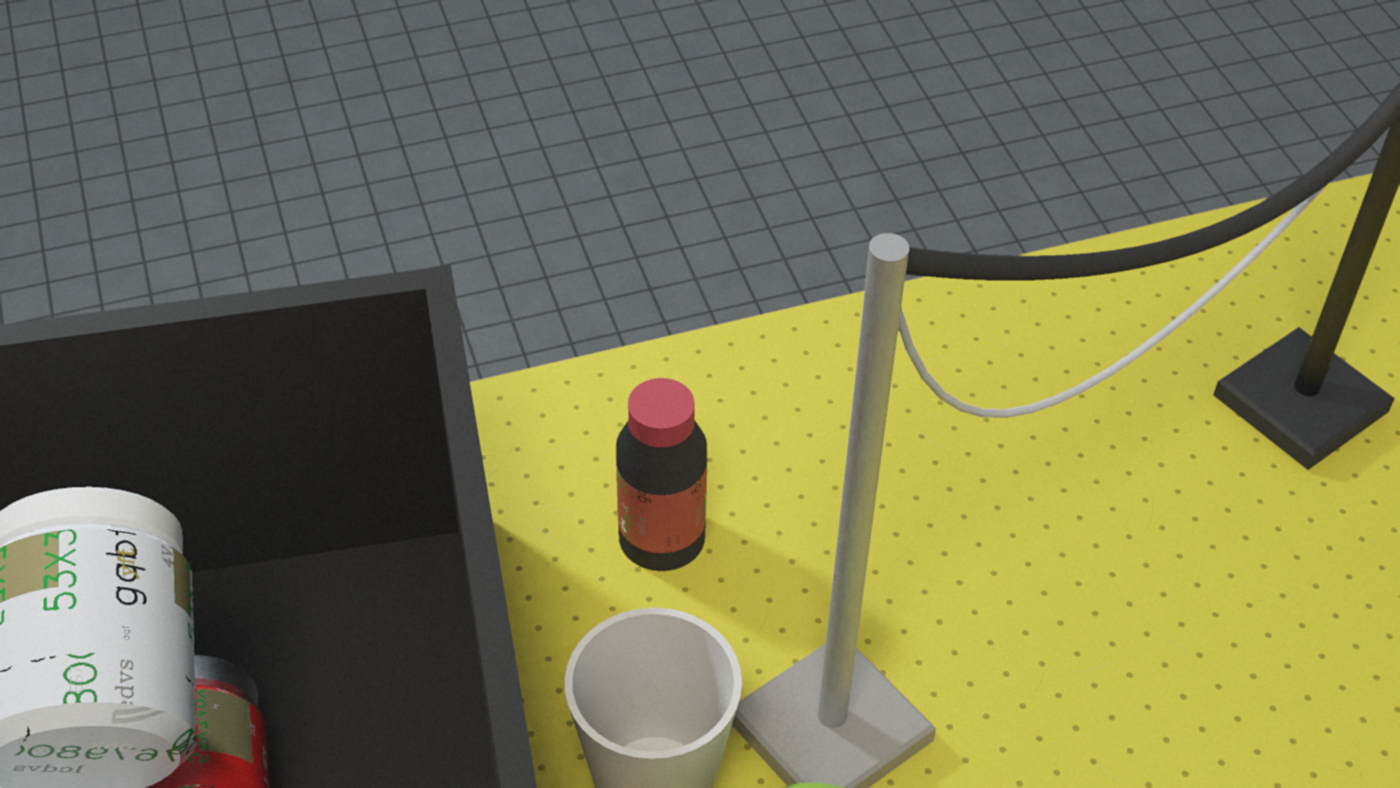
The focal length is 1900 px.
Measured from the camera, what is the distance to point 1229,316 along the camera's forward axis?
1021mm

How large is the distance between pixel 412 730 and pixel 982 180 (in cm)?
157.5

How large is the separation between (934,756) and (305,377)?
1.054 ft

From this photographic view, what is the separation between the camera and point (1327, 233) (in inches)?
41.92

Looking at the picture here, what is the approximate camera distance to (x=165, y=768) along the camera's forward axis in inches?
27.22

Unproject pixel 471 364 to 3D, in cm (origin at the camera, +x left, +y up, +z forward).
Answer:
(25.1, 3.2, 208.2)

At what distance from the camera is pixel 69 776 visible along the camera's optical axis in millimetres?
683

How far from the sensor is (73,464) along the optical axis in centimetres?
82.6

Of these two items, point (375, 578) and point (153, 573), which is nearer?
point (153, 573)

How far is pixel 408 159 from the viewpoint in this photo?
2302 mm

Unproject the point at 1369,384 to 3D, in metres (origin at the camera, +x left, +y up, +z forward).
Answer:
(-0.342, 0.005, 0.970)

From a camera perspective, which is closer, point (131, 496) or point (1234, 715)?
point (131, 496)

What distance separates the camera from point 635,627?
2.597 feet

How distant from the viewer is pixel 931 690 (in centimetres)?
86.3

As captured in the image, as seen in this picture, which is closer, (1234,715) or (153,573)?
(153,573)

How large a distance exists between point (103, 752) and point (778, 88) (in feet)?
6.001

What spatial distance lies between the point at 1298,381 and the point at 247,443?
0.519m
